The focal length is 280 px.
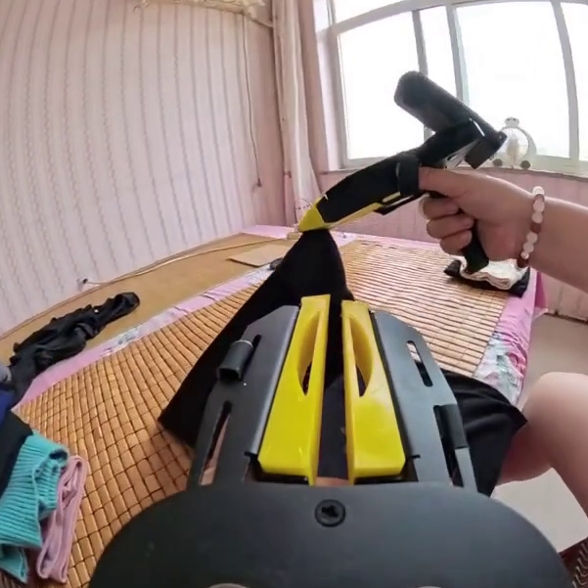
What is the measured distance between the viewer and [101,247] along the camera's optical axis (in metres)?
1.953

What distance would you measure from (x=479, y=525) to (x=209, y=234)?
106.69 inches

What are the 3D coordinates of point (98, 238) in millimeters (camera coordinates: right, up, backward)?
(-1595, 438, -1924)

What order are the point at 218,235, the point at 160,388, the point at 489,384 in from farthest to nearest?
the point at 218,235 > the point at 160,388 > the point at 489,384

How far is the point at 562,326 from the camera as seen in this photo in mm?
1481

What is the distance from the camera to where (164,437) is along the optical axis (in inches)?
22.71

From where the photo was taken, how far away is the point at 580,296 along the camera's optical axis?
4.393 feet

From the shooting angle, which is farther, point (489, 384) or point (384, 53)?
point (384, 53)

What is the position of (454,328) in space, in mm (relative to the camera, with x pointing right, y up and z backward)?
(492, -107, -750)

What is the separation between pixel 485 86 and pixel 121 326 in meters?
2.937

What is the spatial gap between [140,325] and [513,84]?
114.83 inches

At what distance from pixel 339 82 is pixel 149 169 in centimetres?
204.5

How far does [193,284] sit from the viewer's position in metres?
1.527

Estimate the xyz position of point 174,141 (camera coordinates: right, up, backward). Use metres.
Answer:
(-1.094, 1.320, -2.126)

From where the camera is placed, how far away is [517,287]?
2.718 ft

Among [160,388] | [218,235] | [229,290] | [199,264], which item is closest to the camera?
[160,388]

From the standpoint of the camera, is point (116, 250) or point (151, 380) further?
point (116, 250)

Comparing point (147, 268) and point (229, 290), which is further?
point (147, 268)

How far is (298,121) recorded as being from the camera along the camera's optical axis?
2.479 m

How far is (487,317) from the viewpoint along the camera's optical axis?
2.478ft

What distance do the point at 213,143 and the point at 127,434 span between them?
8.216 feet

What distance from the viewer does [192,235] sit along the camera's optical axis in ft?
7.992

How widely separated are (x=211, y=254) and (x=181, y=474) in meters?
1.745
